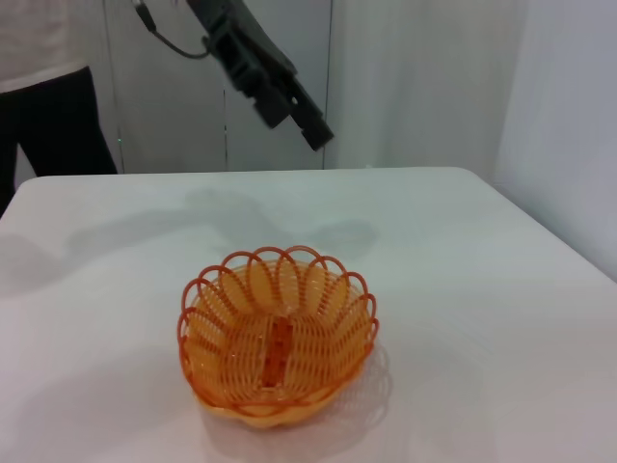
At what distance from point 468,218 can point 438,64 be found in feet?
1.468

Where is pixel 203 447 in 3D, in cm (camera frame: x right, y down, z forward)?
(-7.1, 13.7, 37.6)

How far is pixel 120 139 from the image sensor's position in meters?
1.722

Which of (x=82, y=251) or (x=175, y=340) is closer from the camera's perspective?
(x=175, y=340)

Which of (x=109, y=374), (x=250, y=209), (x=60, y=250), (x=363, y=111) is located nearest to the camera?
(x=109, y=374)

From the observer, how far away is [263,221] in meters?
0.673

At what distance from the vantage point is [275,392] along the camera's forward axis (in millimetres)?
417

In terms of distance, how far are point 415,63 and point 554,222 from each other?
0.544 m

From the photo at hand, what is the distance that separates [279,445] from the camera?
1.257 ft

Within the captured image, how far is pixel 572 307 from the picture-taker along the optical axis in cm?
56.2

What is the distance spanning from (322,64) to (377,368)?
1525 millimetres

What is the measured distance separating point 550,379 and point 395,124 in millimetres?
904

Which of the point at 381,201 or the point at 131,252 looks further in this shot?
the point at 381,201

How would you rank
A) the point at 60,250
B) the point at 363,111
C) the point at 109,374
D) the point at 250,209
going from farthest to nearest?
the point at 363,111 > the point at 250,209 > the point at 60,250 > the point at 109,374

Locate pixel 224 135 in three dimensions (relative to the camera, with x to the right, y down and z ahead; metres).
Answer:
(-0.281, -0.302, 1.806)

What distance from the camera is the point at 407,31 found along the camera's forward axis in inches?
47.34

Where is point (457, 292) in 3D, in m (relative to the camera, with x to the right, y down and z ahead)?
(0.138, 0.058, 0.569)

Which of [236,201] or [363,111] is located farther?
[363,111]

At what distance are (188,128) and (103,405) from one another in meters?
1.437

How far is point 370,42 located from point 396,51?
189 mm

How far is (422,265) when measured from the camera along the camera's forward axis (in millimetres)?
611

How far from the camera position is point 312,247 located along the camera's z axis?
62.8cm

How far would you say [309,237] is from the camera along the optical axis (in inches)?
25.43
